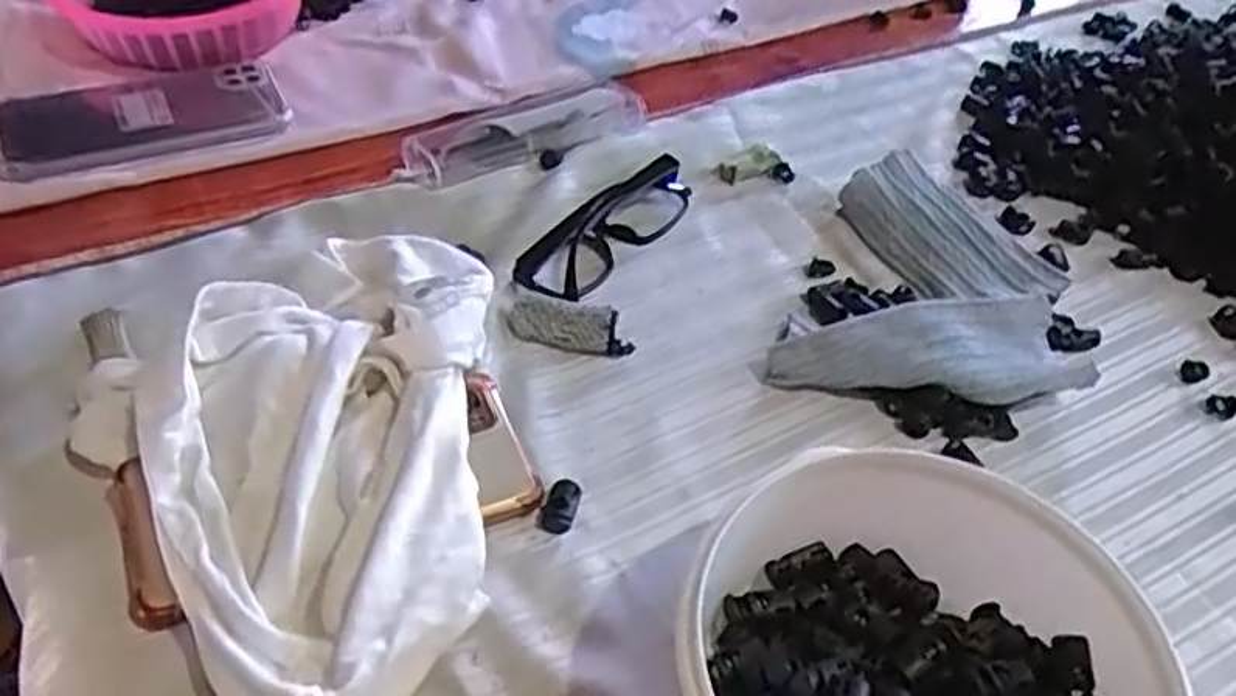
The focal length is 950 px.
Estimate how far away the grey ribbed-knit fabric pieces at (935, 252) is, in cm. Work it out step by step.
Edge pixels: (754, 368), (1098, 368)
True span: about 19.0 cm
Span in the image = 1098 - 754 = 344 px
Distance = focal length * true span / span in the image = 950 * 19.0 / 344 = 52.5 cm
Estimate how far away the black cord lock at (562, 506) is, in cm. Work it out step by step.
Edge pixels: (570, 479), (550, 533)
True span: about 2.6 cm
Span in the image = sqrt((570 - 550)^2 + (533 - 479)^2) = 58 px
Distance = focal length * true span / span in the image = 950 * 2.6 / 58 = 42.6 cm
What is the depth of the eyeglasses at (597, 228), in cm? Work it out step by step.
Edge pixels: (521, 287), (679, 161)
True span: about 11.6 cm
Span in the image = sqrt((679 - 521)^2 + (287 - 161)^2) = 202 px
Distance = focal length * true span / span in the image = 950 * 11.6 / 202 = 54.6 cm
